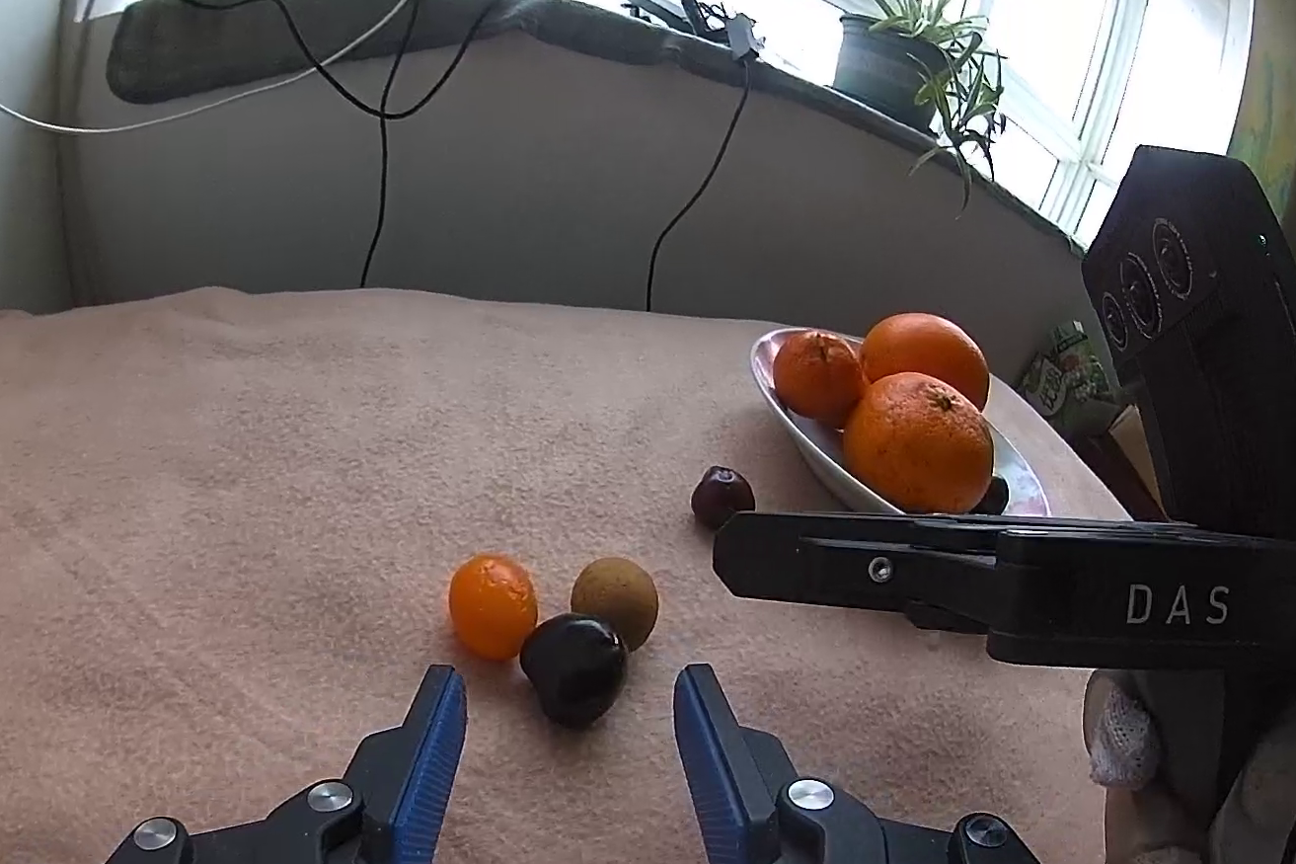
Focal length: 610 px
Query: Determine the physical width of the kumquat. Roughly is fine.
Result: 26 millimeters
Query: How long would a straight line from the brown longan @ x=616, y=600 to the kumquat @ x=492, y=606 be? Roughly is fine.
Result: 34 millimeters
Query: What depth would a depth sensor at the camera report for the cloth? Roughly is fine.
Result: 174 millimeters
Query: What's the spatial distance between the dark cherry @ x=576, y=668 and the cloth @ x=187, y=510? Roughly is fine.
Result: 139 millimeters
